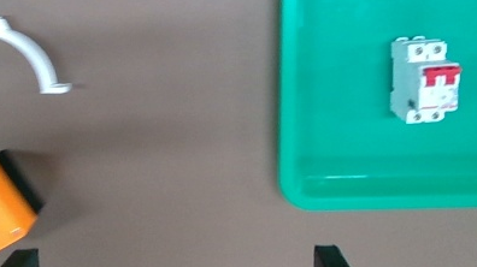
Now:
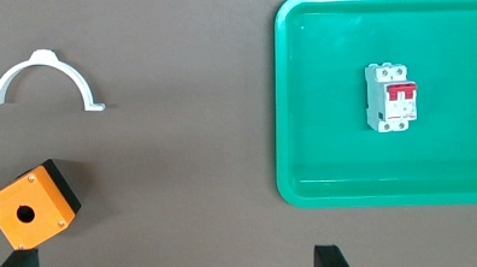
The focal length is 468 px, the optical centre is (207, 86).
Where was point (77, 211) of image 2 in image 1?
[39, 211]
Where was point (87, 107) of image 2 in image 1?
[48, 88]
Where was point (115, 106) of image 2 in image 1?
[82, 86]
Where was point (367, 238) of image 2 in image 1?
[384, 242]
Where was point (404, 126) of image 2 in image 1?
[438, 117]
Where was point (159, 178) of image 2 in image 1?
[137, 173]
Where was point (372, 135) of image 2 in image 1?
[397, 124]
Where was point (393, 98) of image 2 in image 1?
[430, 83]
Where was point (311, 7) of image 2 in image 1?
out of view
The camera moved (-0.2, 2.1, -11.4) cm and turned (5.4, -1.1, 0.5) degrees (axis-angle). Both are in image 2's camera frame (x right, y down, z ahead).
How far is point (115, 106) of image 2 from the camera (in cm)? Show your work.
Same point in image 1: (82, 86)
Lens distortion: small
Corrected for the turn = (82, 86) rotated by (-5.4, 1.1, -0.5) degrees = (91, 131)
Parallax in y = 131 - 106 = 25 px
Pixels from centre = 131 - 86 = 45 px
Depth = (focal length * move down - pixels from centre * move ahead) / parallax = (468 * 2.1 - 45 * (-11.4)) / 25 = (982.8 - (-513)) / 25 = 1495.8 / 25 = 59.8 cm
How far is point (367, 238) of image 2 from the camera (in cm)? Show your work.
Same point in image 1: (384, 242)
Lens distortion: small
Corrected for the turn = (384, 242) rotated by (-5.4, 1.1, -0.5) degrees = (403, 293)
Parallax in y = 293 - 238 = 55 px
Pixels from centre = 293 - 86 = 207 px
Depth = (focal length * move down - pixels from centre * move ahead) / parallax = (468 * 2.1 - 207 * (-11.4)) / 55 = (982.8 - (-2359.8)) / 55 = 3342.6 / 55 = 60.8 cm
